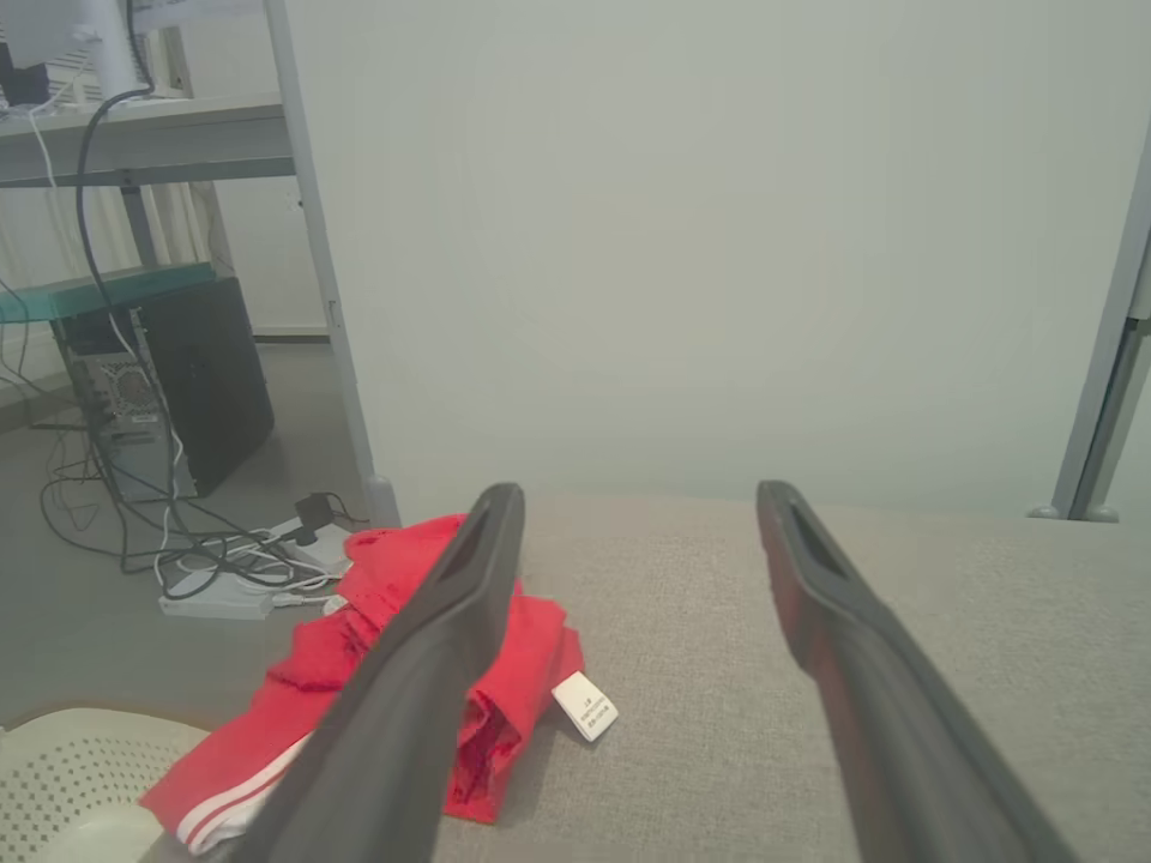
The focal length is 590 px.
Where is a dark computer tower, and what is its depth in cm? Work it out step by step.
Location: (187, 331)
Edge pixels: (144, 298), (196, 495)
Apparent size = √((196 − 144)² + (495 − 298)²) = 204 px
Actual size ≈ 47.1 cm
Distance from the camera = focal length × actual size ÷ apparent size = 590 × 47.1 ÷ 204 = 136.2 cm
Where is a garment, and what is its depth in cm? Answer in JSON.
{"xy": [209, 795], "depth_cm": 27.0}
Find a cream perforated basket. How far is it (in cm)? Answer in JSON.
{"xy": [38, 807], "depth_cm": 60.0}
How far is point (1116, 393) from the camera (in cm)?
71.9
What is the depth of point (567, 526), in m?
0.508
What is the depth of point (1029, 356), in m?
0.709
